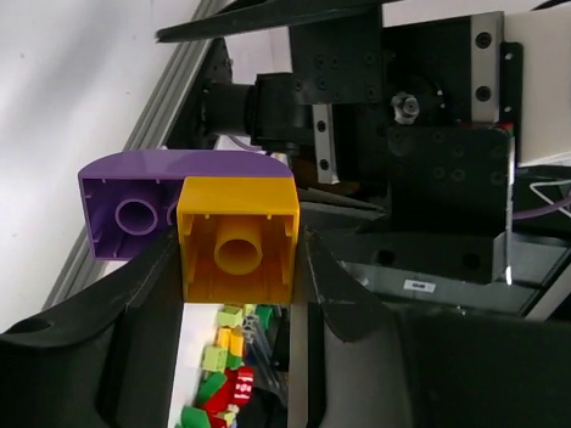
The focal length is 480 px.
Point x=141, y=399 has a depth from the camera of 0.095 metres.
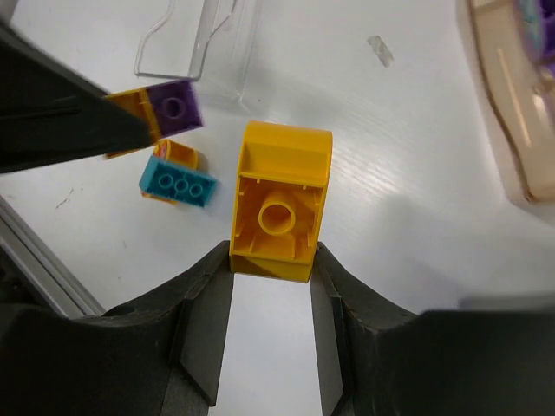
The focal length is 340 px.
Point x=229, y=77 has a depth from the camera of 0.346 metres.
